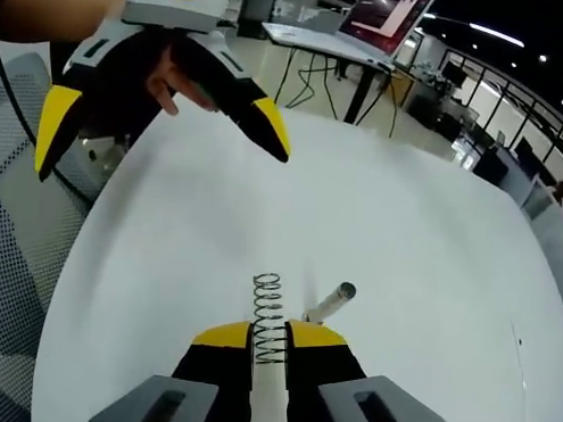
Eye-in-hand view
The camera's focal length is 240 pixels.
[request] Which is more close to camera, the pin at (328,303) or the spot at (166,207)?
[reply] The pin at (328,303)
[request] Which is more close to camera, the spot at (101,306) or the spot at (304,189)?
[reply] The spot at (101,306)
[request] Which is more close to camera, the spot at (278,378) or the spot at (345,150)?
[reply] The spot at (278,378)
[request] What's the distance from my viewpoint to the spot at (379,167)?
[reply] About 38.3 cm
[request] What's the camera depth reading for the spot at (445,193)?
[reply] About 40.8 cm
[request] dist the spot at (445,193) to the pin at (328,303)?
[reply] About 41.1 cm
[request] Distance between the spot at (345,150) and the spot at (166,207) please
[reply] About 29.6 cm
